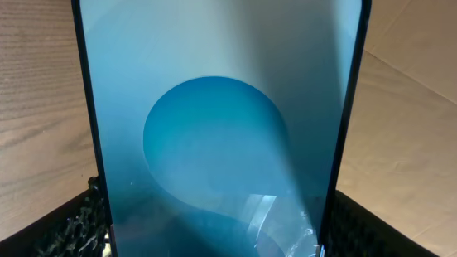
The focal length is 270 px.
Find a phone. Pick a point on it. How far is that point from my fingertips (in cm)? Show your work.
Where the fingertips would meet: at (214, 203), depth ≈ 9.5 cm
Phone: at (221, 44), depth ≈ 6.7 cm
Ahead = object depth - fingertip depth = 6.7 - 9.5 = -2.8 cm
Right of the fingertips ≈ 0.2 cm
Down from the fingertips ≈ -5.0 cm
Distance = √(ahead² + right² + down²) = √((-2.8)² + 0.2² + (-5.0)²) = 5.7 cm
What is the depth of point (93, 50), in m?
0.068
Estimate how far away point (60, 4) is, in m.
0.186
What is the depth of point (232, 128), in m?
0.074
